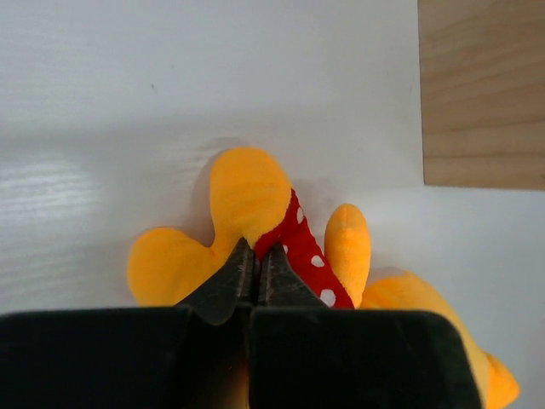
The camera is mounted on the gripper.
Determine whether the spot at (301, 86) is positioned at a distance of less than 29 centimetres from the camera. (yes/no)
Yes.
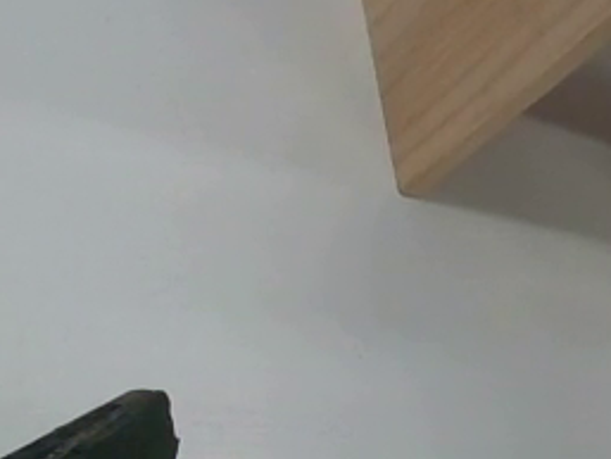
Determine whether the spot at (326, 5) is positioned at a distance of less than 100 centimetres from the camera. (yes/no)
Yes.
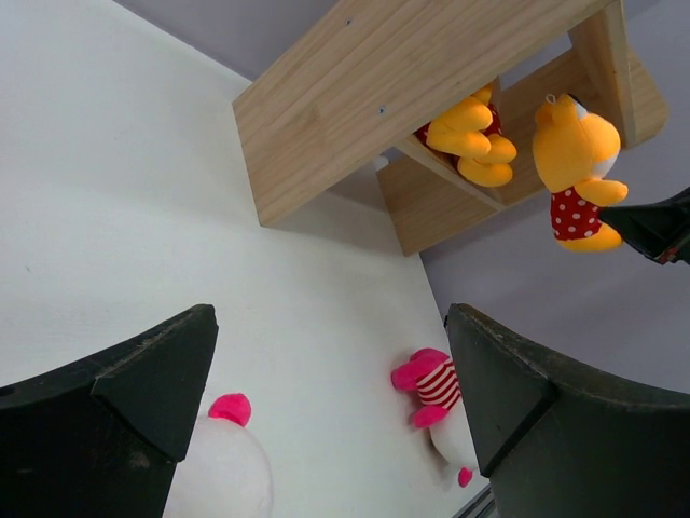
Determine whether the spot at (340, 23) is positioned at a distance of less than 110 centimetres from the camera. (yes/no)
Yes.
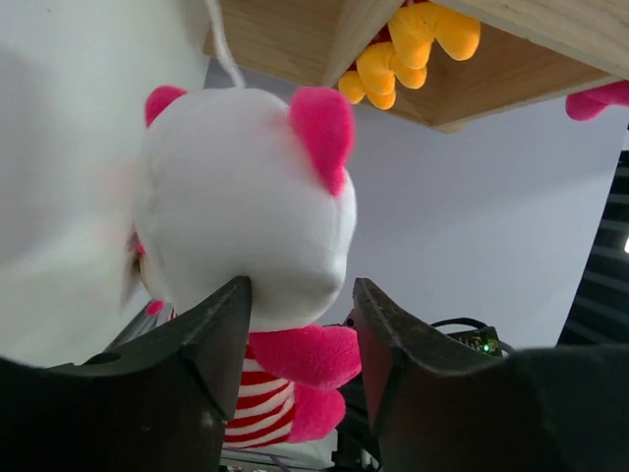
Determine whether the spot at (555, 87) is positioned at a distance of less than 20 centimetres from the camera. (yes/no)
No.
